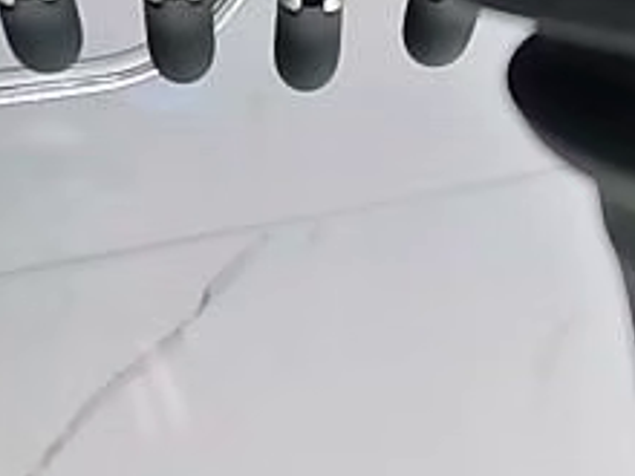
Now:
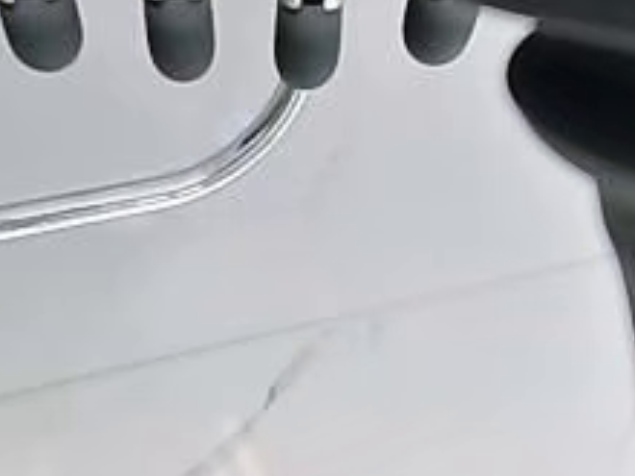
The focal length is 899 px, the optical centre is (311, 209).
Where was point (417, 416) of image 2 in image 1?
[352, 328]
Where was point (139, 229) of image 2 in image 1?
[71, 118]
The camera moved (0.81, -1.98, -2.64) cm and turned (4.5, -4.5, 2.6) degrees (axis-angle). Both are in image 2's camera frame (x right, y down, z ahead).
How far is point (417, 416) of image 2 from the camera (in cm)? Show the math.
Match in image 1: (352, 328)
Lens distortion: small
Without the rotation = (352, 328) rotated by (-4.5, 4.5, -2.6) degrees = (431, 398)
Parallax in y = 398 − 416 = -18 px
Pixels from centre = 398 − 209 = 189 px
Depth = (focal length × move down − pixels from centre × move ahead) / parallax = (899 × (-1.98) − 189 × (-2.64)) / (-18) = (-1780.02 − (-498.96)) / (-18) = -1281.06 / (-18) = 71.2 cm
